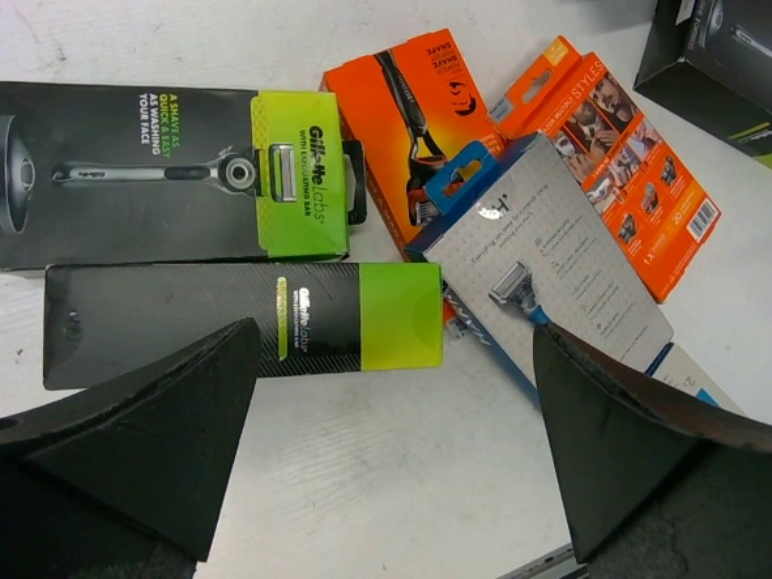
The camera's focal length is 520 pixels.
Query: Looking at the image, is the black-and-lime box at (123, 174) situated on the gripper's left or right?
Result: left
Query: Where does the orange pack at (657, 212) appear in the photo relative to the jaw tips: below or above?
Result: above
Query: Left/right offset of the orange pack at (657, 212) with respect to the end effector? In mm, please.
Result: right 189 mm
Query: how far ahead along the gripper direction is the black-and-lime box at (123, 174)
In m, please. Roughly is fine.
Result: 0.13 m
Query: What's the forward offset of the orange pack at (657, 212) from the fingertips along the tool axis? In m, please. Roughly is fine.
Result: 0.21 m
